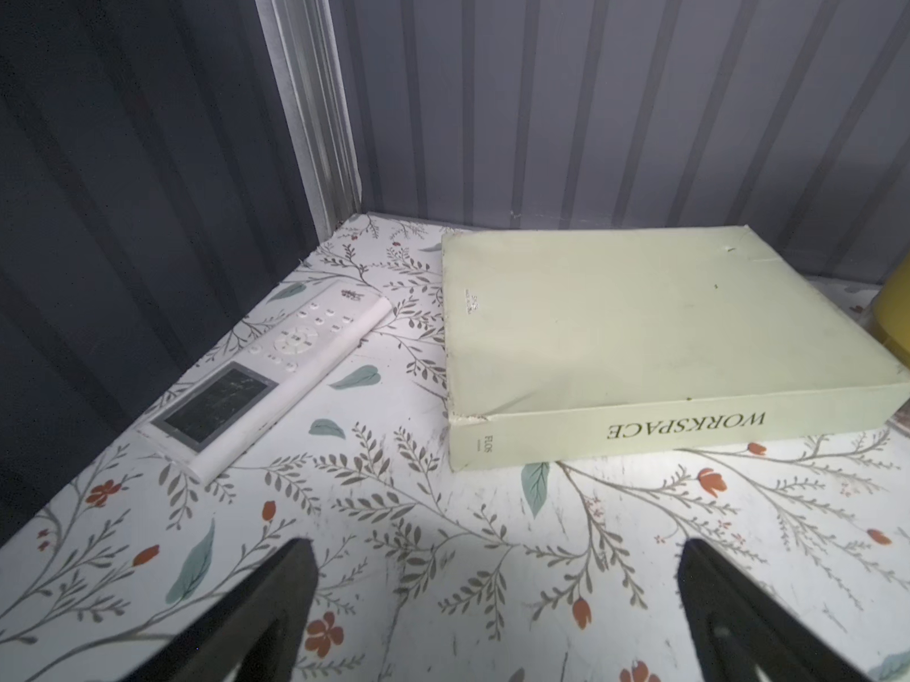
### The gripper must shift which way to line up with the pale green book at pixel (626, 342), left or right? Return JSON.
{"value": "right"}

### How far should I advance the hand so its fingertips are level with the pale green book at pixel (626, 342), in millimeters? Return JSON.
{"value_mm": 143}

